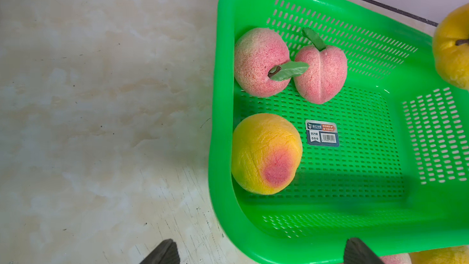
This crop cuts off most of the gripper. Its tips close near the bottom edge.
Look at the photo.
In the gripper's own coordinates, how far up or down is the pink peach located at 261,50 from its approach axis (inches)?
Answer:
up: 2 inches
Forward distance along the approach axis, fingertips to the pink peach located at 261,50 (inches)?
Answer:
7 inches
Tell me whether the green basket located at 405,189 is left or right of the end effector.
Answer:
right
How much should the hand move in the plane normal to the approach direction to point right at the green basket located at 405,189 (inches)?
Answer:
right: 9 inches, down: 6 inches
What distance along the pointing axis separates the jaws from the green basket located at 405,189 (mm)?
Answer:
203 millimetres
